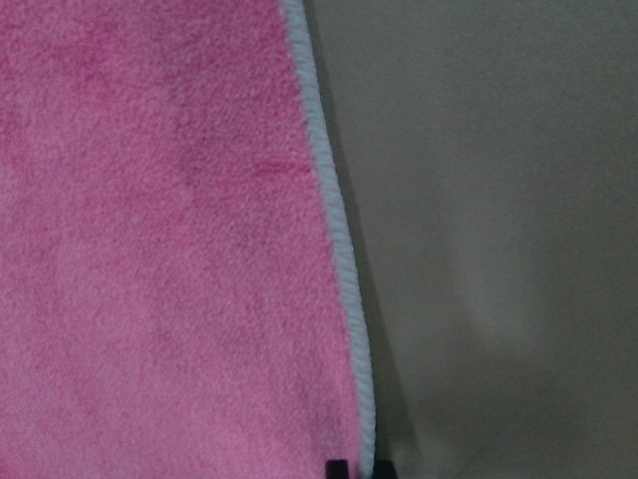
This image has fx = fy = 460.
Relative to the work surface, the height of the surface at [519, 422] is 0mm.
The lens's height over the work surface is 142mm.
